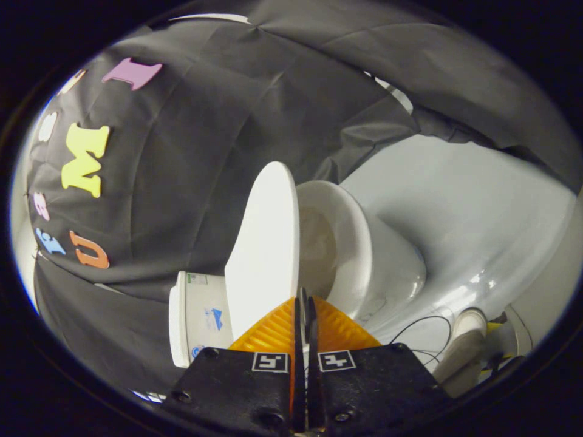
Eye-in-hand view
Q: the spot at (139, 206) further than 33 centimetres from cam
A: Yes.
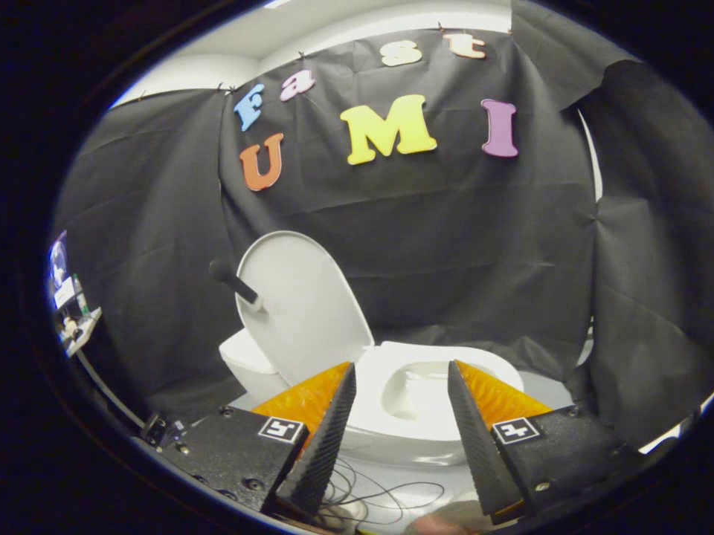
Q: the spot at (571, 312) further than 28 centimetres from cam
A: Yes.
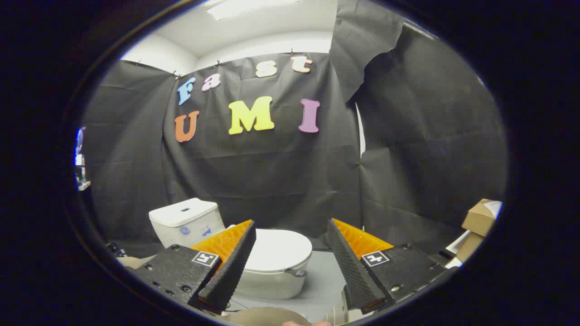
Q: the spot at (326, 119) further than 60 centimetres from cam
A: Yes.
